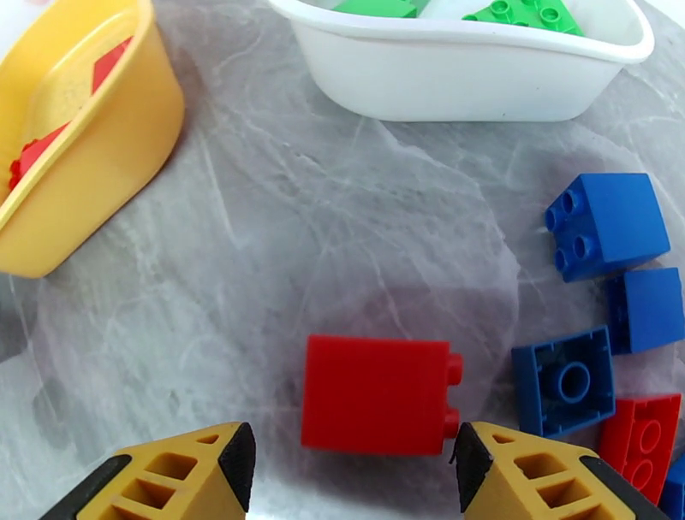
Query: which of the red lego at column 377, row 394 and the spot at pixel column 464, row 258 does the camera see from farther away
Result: It would be the spot at pixel column 464, row 258.
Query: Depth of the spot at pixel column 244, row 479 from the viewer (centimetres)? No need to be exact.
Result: About 8 centimetres.
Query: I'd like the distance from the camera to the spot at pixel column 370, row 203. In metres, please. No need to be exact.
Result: The camera is 0.14 metres from the spot at pixel column 370, row 203.
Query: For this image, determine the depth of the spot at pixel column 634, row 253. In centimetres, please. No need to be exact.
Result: 9 centimetres or so.
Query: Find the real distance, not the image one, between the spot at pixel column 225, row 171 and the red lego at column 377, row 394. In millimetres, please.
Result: ~112 millimetres
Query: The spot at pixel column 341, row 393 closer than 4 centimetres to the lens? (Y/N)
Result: N
